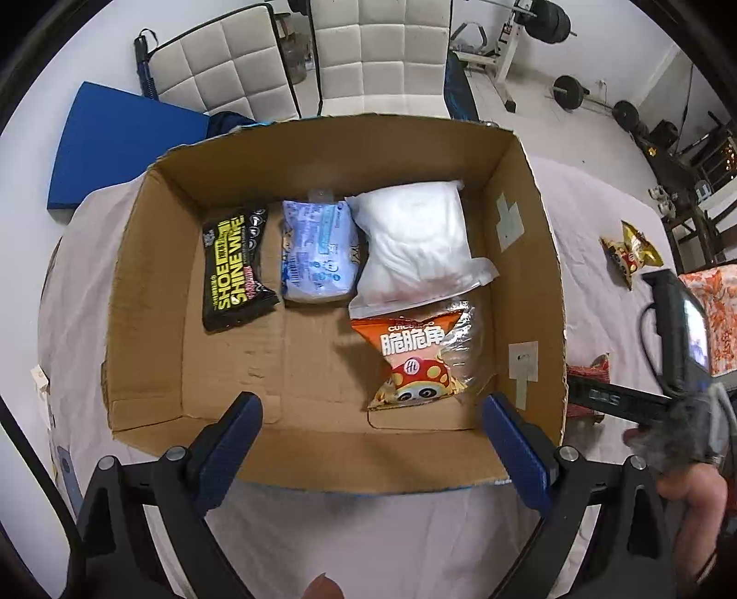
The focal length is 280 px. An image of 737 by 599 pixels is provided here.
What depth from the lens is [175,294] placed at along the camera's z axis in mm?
245

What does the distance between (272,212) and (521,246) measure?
24.6cm

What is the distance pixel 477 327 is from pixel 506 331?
0.107 feet

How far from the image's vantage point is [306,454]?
0.597ft

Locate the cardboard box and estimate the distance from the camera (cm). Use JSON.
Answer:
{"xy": [152, 286], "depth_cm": 20.9}

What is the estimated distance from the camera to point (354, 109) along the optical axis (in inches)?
27.54

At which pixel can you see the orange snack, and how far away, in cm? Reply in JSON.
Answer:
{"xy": [415, 354], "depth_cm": 19.6}

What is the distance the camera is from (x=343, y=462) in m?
0.168

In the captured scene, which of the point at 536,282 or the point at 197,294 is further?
the point at 197,294

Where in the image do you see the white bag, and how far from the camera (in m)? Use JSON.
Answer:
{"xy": [415, 240], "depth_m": 0.206}

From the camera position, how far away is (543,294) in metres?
0.170

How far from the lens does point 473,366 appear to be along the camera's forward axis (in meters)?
0.245

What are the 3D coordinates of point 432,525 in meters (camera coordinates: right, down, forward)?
(0.062, 0.209, 0.217)

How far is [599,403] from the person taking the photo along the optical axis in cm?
13.2

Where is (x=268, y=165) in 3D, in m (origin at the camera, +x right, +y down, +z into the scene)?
(-0.093, -0.136, 0.224)

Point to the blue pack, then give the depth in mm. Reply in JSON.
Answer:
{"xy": [318, 253], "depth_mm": 237}

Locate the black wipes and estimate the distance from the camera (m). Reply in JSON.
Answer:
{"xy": [237, 266], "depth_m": 0.242}

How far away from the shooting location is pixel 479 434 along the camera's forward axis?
0.214m

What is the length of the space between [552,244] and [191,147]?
298 mm

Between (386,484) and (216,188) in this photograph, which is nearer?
(386,484)

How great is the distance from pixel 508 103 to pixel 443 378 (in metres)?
1.857

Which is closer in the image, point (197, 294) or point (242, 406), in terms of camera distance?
point (242, 406)
